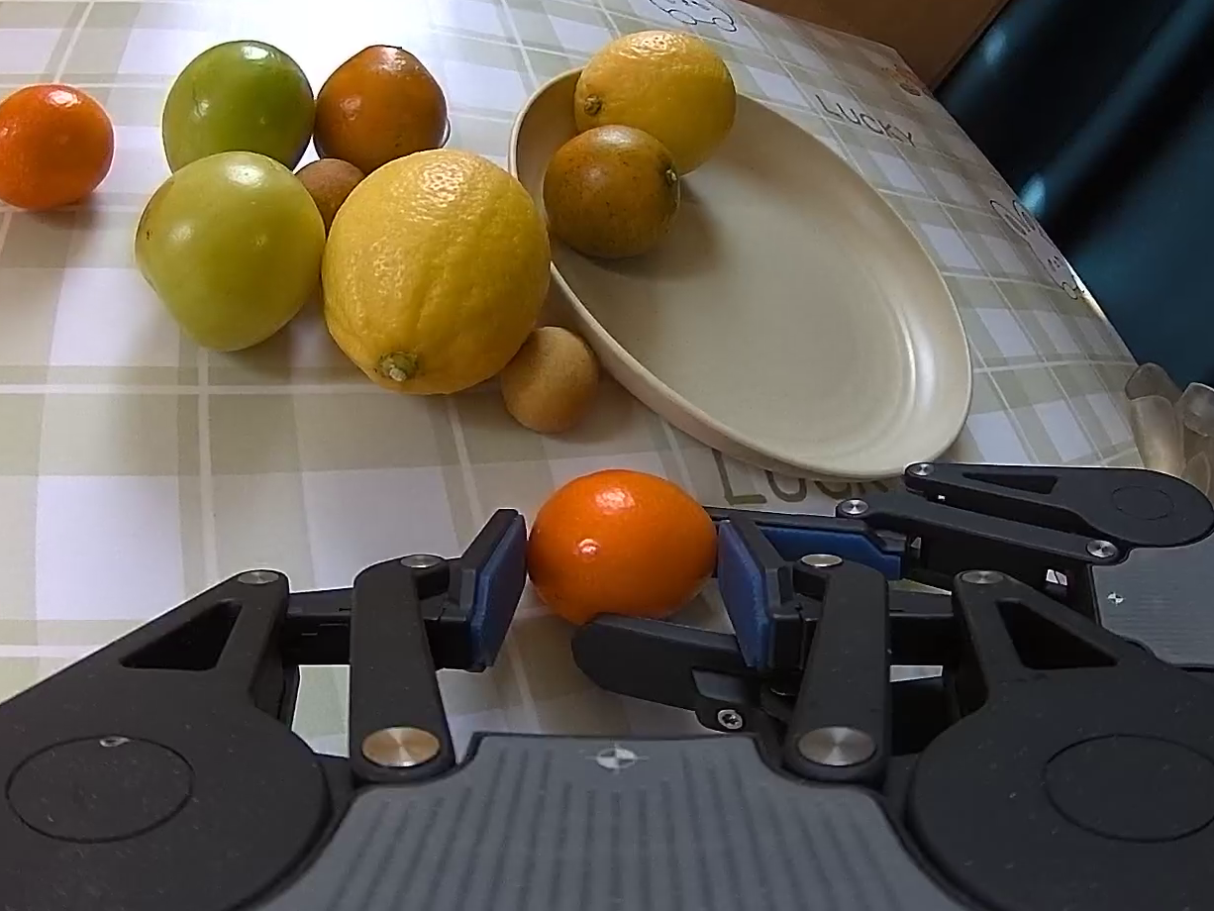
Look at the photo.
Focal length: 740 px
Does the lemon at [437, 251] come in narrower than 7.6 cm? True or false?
true
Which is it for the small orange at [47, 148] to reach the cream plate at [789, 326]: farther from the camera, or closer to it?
farther
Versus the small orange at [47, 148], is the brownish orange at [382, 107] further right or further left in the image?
right
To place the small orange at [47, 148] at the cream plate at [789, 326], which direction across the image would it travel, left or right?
right
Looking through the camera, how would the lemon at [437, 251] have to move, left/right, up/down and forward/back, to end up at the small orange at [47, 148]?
left 11.0 cm, up 3.2 cm, back 0.8 cm
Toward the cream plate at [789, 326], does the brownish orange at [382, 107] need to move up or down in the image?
down
